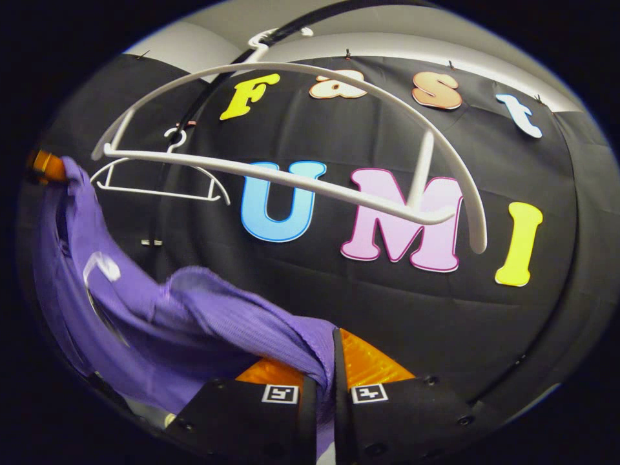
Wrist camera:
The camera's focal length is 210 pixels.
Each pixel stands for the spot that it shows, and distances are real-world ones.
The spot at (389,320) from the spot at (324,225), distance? 15.1 inches
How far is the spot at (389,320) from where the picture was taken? 20.8 inches
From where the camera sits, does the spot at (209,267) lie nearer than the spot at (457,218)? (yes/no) No
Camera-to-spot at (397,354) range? 19.9 inches
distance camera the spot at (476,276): 16.5 inches
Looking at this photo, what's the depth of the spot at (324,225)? 24.3 inches
